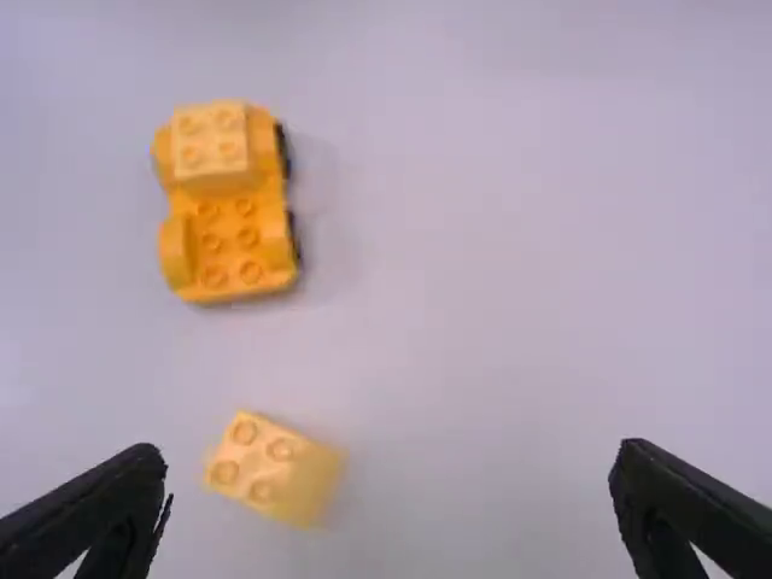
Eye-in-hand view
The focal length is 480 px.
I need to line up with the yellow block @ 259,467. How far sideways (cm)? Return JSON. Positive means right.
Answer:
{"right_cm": -4.8}
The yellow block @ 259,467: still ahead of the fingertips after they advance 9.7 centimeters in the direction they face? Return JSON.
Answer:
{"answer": false}
